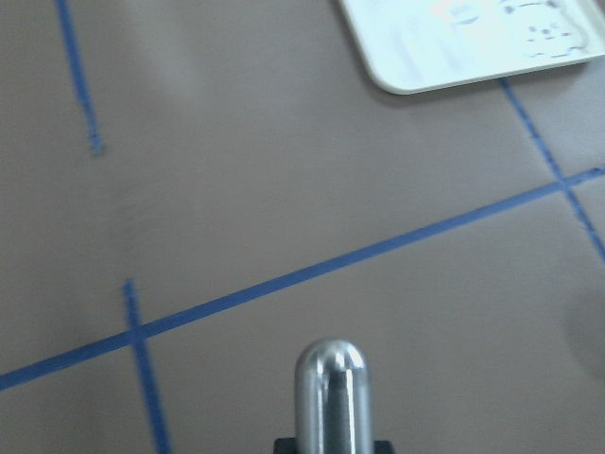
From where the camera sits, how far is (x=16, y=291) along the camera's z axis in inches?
12.20

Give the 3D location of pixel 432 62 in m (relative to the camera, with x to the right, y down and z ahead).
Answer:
(0.135, -0.174, 0.460)

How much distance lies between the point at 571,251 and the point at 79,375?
42.4 centimetres

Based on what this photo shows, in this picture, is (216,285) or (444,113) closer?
(216,285)

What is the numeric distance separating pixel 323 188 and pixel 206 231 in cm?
10.8

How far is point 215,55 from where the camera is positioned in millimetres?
415

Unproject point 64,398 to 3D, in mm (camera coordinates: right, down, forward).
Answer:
(-158, 112, 291)

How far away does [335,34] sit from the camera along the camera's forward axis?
17.80 inches

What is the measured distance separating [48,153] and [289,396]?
26.7cm

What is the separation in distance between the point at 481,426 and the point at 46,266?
1.134 ft

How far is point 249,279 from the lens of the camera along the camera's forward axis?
0.342m

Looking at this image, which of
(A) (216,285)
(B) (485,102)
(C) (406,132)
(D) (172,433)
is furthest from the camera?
(B) (485,102)

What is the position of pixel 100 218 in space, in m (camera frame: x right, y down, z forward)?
(-0.156, -0.009, 0.339)

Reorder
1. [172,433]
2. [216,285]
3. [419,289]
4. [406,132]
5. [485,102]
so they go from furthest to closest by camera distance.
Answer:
[485,102]
[406,132]
[419,289]
[216,285]
[172,433]

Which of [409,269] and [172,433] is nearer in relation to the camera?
[172,433]

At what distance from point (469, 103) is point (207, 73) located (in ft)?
0.867

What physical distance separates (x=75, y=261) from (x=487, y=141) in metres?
0.387

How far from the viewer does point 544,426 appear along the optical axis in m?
0.343

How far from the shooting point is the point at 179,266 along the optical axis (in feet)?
1.104

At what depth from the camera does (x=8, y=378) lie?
0.949 feet

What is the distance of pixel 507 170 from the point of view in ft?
1.413

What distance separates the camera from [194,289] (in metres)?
0.332

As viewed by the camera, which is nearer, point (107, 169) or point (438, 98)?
point (107, 169)
